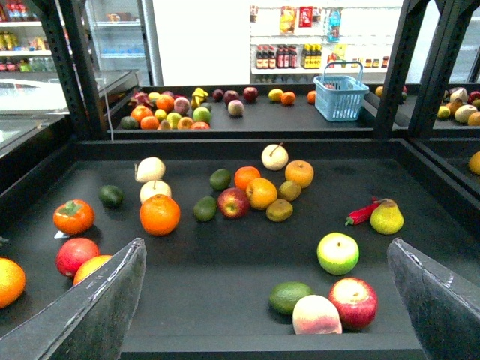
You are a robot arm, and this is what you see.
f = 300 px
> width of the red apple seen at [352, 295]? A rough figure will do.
7 centimeters
